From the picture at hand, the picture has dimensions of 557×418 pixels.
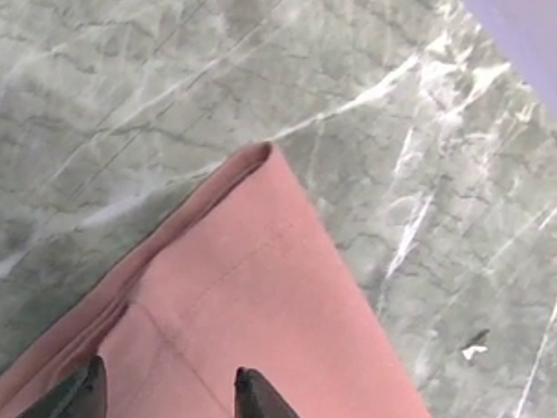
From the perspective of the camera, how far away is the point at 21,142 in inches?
6.63

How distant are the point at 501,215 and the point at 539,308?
0.051 meters

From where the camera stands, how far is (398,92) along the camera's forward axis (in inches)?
9.49

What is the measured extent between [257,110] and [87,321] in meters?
0.076

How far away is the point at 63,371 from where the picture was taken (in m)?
0.177

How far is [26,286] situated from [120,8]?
7.3 centimetres

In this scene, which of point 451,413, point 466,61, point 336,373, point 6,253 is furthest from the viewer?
point 451,413

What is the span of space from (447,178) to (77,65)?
13.9 centimetres

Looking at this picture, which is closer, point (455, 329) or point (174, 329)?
point (174, 329)

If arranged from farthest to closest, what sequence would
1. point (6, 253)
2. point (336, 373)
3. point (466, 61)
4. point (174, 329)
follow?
point (466, 61)
point (336, 373)
point (174, 329)
point (6, 253)

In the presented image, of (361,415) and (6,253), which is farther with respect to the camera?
(361,415)

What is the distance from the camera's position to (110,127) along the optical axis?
0.597 feet

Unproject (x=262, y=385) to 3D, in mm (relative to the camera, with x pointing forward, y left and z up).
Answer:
(128, 3, -32)

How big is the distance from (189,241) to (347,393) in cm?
8.3

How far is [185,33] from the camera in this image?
192mm

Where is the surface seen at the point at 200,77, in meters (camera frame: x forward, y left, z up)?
(0.196, 0.021, 0.035)

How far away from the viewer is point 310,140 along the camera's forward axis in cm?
22.2

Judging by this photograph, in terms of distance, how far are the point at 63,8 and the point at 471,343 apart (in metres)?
0.193

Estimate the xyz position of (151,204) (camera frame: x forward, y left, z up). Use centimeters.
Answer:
(19.1, 3.4, 0.1)

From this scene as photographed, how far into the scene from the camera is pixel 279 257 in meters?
0.214

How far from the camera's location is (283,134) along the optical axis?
215 millimetres

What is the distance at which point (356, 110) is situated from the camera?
0.231 metres

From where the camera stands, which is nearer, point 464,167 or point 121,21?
point 121,21
